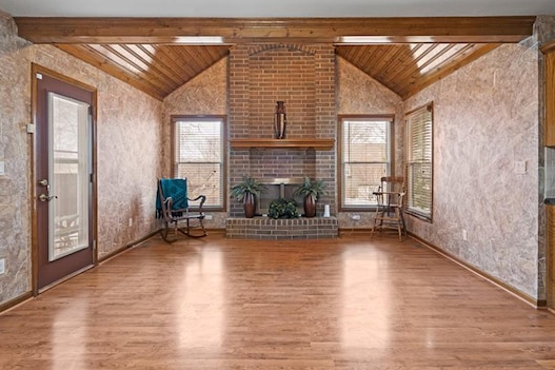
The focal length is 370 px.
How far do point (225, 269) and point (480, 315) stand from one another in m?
2.55

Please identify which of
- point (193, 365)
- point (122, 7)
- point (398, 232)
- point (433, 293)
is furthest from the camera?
point (398, 232)

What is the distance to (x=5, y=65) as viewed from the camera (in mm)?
2997

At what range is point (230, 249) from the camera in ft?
17.5

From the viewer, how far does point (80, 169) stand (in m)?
4.16

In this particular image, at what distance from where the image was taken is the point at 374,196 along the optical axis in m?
6.72

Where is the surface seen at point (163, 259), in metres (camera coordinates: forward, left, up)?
(4.75, 1.44, -0.94)

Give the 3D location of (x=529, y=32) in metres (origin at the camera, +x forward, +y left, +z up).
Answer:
(3.07, -2.10, 1.28)

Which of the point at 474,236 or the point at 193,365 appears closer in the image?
the point at 193,365

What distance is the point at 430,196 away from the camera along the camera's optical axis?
551 cm

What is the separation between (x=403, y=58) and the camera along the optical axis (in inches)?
204

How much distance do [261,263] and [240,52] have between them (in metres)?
3.78

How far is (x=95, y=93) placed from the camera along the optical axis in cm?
435

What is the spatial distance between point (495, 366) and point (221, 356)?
1.63 meters

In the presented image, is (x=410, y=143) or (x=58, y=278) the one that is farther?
(x=410, y=143)

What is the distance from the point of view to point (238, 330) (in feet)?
8.84

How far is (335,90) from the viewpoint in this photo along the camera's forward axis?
6516mm

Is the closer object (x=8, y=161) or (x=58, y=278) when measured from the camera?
(x=8, y=161)

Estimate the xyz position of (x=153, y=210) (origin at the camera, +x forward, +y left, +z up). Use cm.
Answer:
(628, 209, -42)

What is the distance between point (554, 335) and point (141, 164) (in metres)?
5.29

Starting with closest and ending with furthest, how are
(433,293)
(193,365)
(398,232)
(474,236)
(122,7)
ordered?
(193,365), (122,7), (433,293), (474,236), (398,232)

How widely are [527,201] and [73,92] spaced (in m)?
4.50

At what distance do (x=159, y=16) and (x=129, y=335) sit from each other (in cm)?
251
